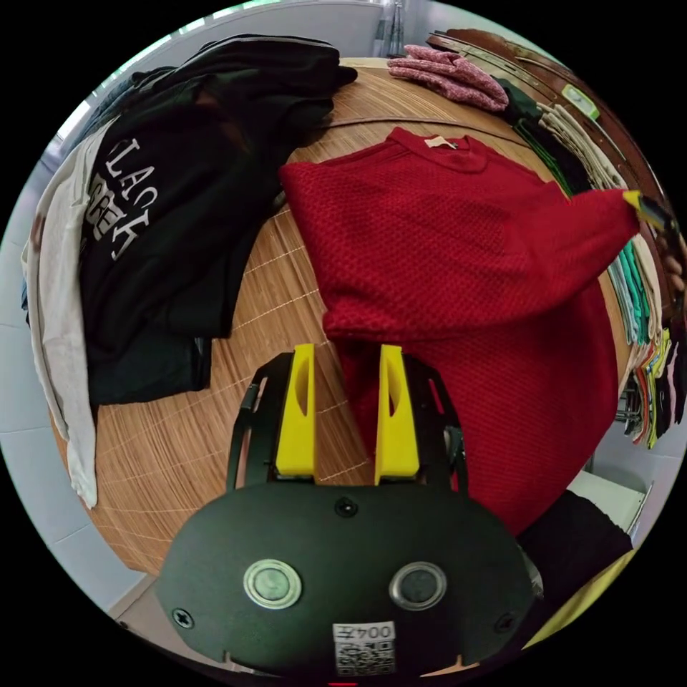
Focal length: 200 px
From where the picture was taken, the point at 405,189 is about 0.186 metres away.
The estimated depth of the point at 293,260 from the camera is 0.197 metres.
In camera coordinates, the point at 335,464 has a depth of 0.181 metres.
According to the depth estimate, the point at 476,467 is 0.170 metres from the camera.
